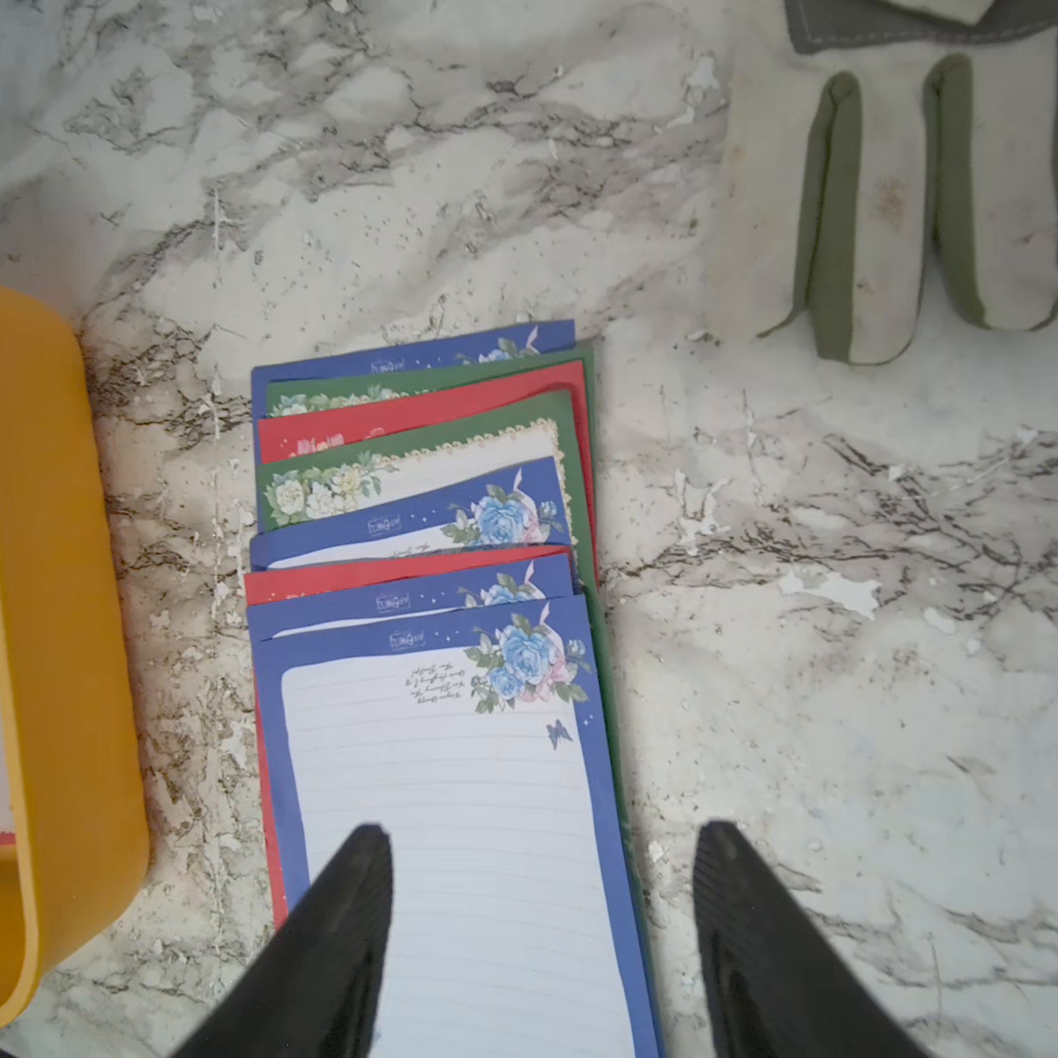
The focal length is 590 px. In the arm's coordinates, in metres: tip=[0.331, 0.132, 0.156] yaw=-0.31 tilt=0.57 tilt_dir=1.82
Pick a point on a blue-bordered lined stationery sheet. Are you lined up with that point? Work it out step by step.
Blue-bordered lined stationery sheet: pixel (431, 721)
Going straight down, the gripper lands at: (651, 666)
Offset right in the picture ≈ -0.098 m
Offset up in the picture ≈ -0.030 m
Picture right, in the arm's axes = (cos(yaw), sin(yaw)) = (cos(-0.31), sin(-0.31)) = (0.952, -0.305)
Picture up, in the arm's axes = (-sin(yaw), cos(yaw)) = (0.305, 0.952)
Move = offset right * picture right + offset up * picture up = -0.098 * (0.952, -0.305) + (-0.030) * (0.305, 0.952) = (-0.102, 0.001) m
New position = tip + move = (0.331, 0.132) + (-0.102, 0.001) = (0.229, 0.133) m
Distance to move = sqrt((-0.102)^2 + 0.001^2) = 0.102 m
Lined up (within 0.02 m)? 0.102 >= 0.02, so no
